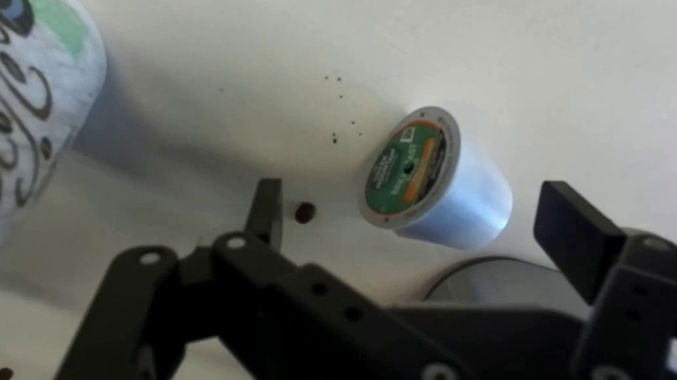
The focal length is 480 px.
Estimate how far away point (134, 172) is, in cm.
20.3
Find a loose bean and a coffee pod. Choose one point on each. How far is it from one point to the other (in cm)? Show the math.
Loose bean: pixel (305, 212), depth ≈ 21.5 cm
Coffee pod: pixel (441, 192), depth ≈ 15.6 cm
Difference in the image plane ≈ 4.8 cm
Depth difference = 21.5 - 15.6 = 5.9 cm
Straight-line distance = √(difference in the image plane² + depth difference²) = √(4.8² + 5.9²) = 7.6 cm
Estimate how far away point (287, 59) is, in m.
0.185
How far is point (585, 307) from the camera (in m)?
0.219
